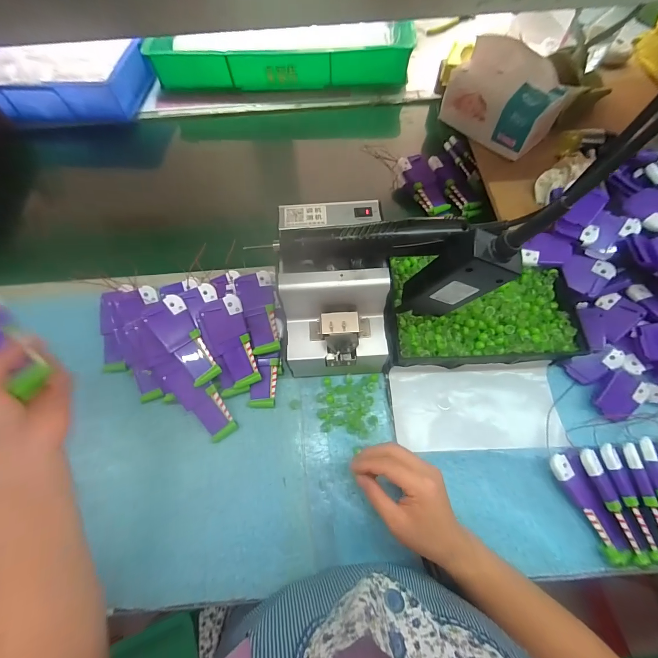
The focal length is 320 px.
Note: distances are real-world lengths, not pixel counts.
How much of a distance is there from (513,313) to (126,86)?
88.4 cm

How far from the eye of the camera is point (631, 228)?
1.416ft

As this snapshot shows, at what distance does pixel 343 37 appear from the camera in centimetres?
77.2

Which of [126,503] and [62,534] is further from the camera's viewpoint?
[126,503]

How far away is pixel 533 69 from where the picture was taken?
46.4 cm

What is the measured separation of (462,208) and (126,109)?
29.18 inches

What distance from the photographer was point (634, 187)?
1.448 feet

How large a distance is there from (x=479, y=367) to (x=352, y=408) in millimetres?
188

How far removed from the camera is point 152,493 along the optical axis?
16.05 inches

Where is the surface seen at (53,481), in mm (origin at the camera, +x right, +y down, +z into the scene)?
(-261, 144, 307)

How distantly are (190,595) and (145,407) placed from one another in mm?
228

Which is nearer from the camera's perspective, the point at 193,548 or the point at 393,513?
the point at 393,513

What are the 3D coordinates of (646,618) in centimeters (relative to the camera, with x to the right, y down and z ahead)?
(84.0, 76.7, 85.7)

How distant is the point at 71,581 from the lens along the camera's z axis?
0.993 feet

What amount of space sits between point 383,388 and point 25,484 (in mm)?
382

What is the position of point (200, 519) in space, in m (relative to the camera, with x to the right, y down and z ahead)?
(-0.157, 0.232, 0.396)

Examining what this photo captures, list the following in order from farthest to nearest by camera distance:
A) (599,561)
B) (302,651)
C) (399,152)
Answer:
(399,152)
(599,561)
(302,651)

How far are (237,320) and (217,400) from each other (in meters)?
0.108

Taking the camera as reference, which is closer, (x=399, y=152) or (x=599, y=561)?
(x=599, y=561)

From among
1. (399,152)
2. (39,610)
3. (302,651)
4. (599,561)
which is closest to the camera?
(302,651)

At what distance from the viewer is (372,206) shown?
38.6 centimetres

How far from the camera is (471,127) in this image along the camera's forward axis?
1.749ft

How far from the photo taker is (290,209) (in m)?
0.388
